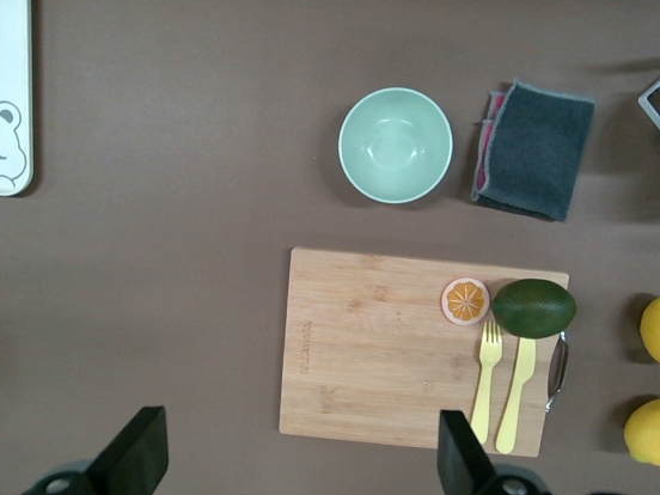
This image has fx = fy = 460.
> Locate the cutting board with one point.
<377, 344>
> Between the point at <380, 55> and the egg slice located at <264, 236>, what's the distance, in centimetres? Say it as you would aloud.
no egg slice visible
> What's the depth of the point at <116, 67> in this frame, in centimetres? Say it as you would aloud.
fifty-five centimetres
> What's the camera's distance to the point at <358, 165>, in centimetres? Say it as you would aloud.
fifty-two centimetres
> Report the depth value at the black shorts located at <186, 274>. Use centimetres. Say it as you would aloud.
not in view
